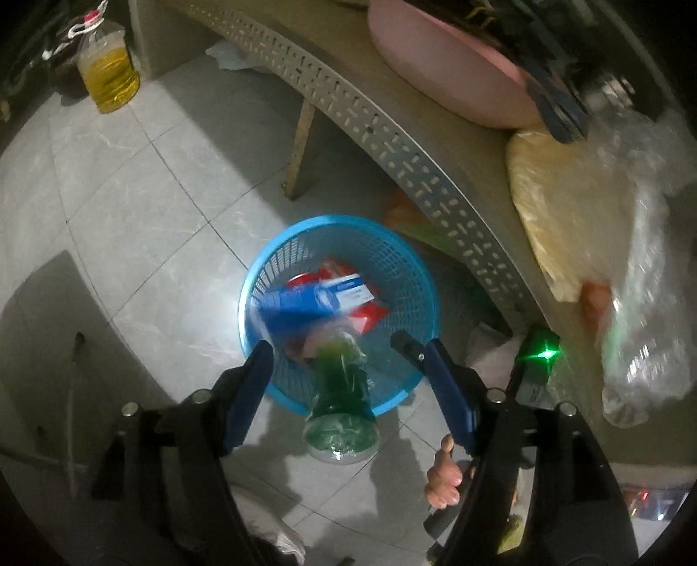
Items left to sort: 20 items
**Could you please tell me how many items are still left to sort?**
There are 20 items left to sort.

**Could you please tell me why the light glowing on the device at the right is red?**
The light is actually green.

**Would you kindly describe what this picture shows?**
A gripper is held over a round plastic basket with colourful packaging in it, on a grey tiled floor beside a counter with a basin and plastic bags on top.

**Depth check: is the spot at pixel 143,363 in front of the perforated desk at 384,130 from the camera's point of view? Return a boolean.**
False

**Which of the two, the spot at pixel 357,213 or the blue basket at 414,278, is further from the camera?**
The spot at pixel 357,213

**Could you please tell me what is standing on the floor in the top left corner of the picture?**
It is a clear plastic bottle holding a yellow liquid.

